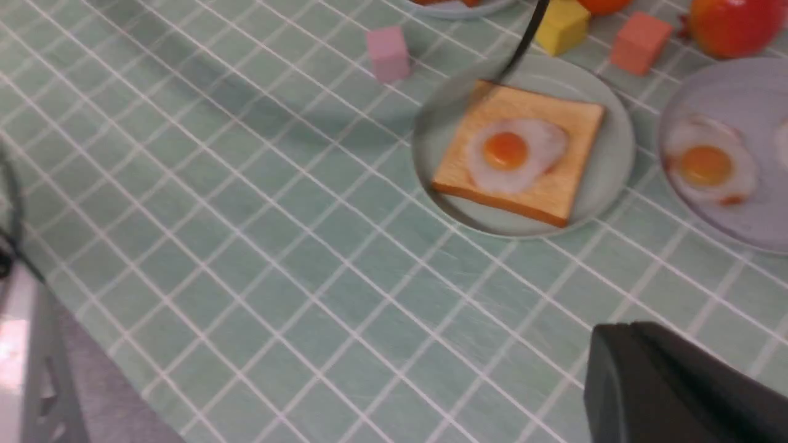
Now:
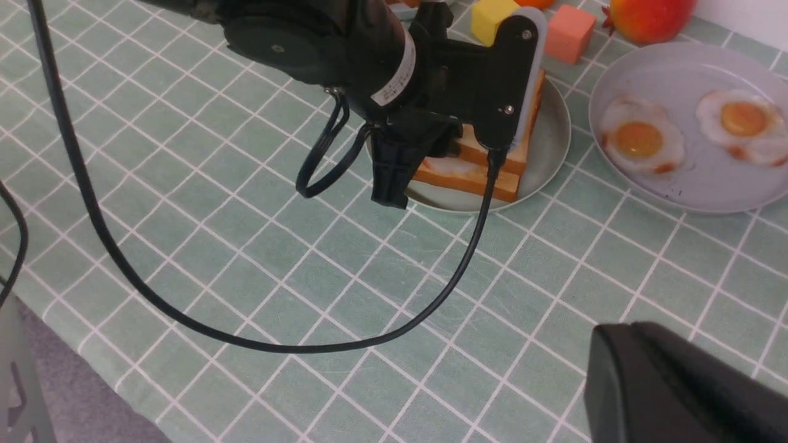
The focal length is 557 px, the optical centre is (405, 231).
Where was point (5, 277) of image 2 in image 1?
[41, 271]
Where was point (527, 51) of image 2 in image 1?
moved
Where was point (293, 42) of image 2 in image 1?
moved
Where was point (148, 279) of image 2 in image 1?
[181, 286]
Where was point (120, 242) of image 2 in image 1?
[156, 246]
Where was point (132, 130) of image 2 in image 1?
[175, 127]
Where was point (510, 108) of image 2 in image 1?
moved
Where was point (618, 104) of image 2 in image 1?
[688, 124]
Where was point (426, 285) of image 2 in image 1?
[463, 311]
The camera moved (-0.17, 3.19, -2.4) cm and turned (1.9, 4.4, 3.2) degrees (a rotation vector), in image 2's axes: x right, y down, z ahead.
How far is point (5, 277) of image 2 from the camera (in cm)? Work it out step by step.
Match in image 1: (41, 271)
Lens distortion: small
Without the rotation = (41, 271) rotated by (-1.9, -4.4, -3.2) degrees = (-21, 315)
Parallax in y = 315 - 277 = 38 px
Pixels from centre = 315 - 231 = 84 px
Depth = (focal length * move down - pixels from centre * move ahead) / parallax = (557 * 3.19 - 84 * (-2.4)) / 38 = (1776.83 - (-201.6)) / 38 = 1978.43 / 38 = 52.1 cm
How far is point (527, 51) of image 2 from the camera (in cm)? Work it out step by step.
Match in image 1: it moved, so can't triangulate
Depth ~ 33.2 cm
